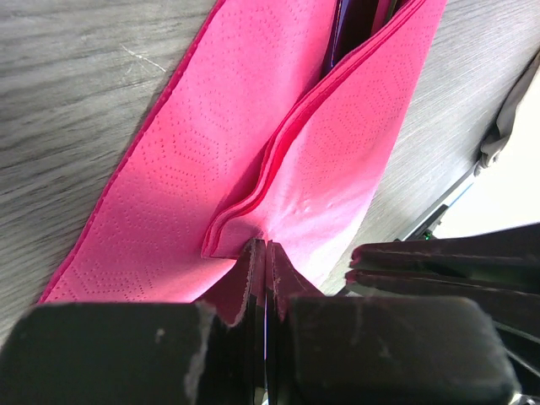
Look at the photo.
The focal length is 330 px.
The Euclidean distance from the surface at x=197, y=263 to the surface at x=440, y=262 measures 85 millimeters.
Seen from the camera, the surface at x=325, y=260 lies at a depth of 197 millimeters.
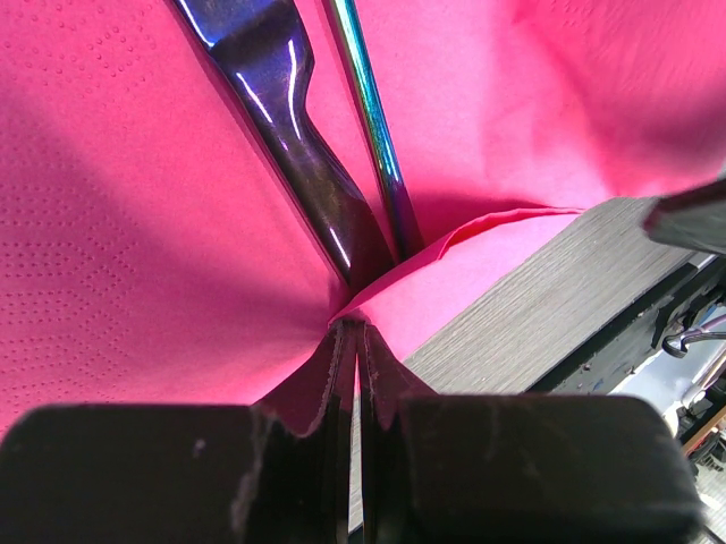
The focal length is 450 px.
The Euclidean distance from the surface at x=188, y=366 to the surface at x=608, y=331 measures 325 millimeters.
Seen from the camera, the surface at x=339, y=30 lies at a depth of 94 millimeters.
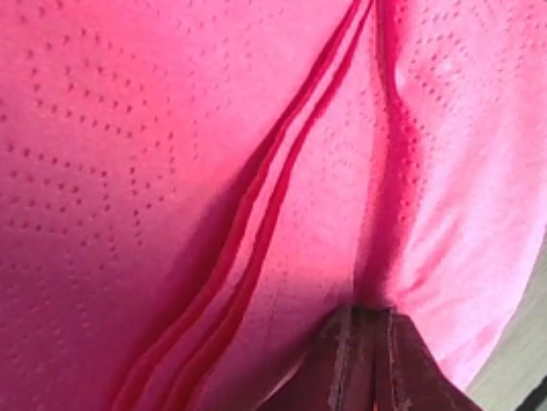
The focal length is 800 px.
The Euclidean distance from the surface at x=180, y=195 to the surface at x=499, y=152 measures 63 millimeters.
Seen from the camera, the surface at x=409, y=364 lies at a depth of 107 millimeters.
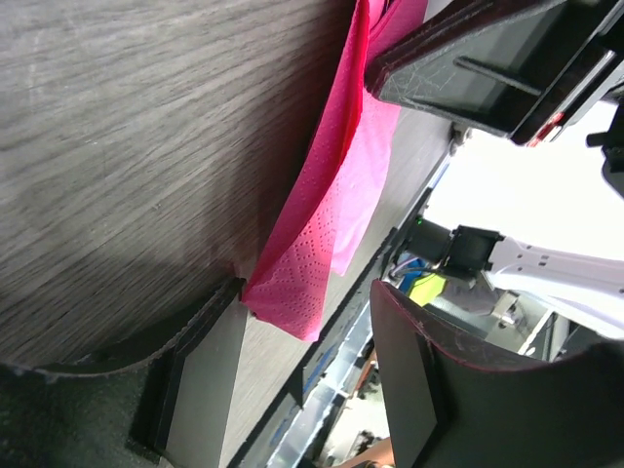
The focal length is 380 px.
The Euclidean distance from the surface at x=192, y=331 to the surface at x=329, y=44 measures 105 millimeters.
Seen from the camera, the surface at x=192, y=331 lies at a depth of 92 millimeters.
